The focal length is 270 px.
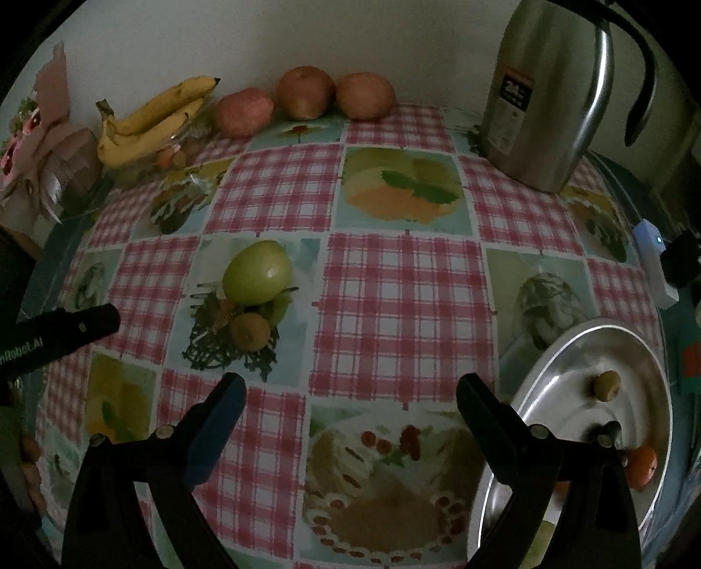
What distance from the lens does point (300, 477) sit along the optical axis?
0.140 m

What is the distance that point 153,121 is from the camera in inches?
9.46

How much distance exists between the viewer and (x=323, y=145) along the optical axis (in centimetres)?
25.8

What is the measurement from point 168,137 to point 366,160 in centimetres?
25.7

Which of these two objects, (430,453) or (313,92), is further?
(313,92)

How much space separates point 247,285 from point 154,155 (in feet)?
0.934

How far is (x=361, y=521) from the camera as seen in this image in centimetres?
12.5

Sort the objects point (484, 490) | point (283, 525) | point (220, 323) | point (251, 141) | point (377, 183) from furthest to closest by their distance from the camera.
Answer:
point (251, 141) → point (377, 183) → point (220, 323) → point (283, 525) → point (484, 490)

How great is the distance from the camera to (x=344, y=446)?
14.7 centimetres

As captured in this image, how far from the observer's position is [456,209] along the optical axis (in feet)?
0.691

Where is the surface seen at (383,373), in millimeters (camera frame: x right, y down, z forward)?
(21, 46, 164)

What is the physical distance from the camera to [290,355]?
172 mm

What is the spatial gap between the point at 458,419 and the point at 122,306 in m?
0.309

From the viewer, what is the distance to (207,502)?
0.129m

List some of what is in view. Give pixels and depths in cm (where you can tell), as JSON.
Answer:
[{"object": "steel bowl", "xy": [570, 350], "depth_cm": 13.3}, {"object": "small brown fruit", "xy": [250, 331], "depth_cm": 15.9}, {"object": "green apple-like fruit", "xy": [257, 272], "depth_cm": 16.3}, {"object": "steel thermos jug", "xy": [548, 92]}, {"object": "small olive-coloured fruit", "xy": [607, 385]}]

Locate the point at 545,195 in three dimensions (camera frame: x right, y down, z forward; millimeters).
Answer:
(214, -114, 219)

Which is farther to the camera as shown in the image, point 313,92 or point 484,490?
point 313,92

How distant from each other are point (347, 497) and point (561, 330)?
0.196 meters
